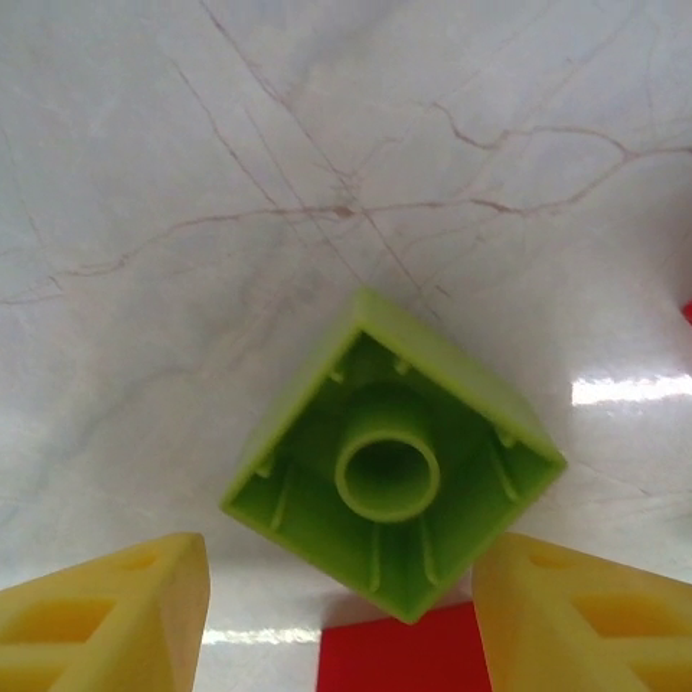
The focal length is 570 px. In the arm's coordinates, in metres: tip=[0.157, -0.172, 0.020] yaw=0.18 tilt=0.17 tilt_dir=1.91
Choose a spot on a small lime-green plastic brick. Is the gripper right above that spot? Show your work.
Small lime-green plastic brick: at (389, 459)
Going straight down, the gripper lands at: (339, 562)
Offset right in the picture ≈ 0.008 m
Offset up in the picture ≈ 0.019 m
Picture right, in the arm's axes = (cos(yaw), sin(yaw)) = (cos(0.18), sin(0.18)) = (0.984, 0.179)
Picture up, in the arm's axes = (-sin(yaw), cos(yaw)) = (-0.179, 0.984)
Move = offset right × picture right + offset up × picture up = 0.008 × (0.984, 0.179) + 0.019 × (-0.179, 0.984) = (0.004, 0.020) m
New position = tip + move = (0.157, -0.172) + (0.004, 0.020) = (0.161, -0.152) m
Distance to move = √(0.004² + 0.020²) = 0.02040 m
Lined up (within 0.02 m)? 0.02040 ≥ 0.02, so no
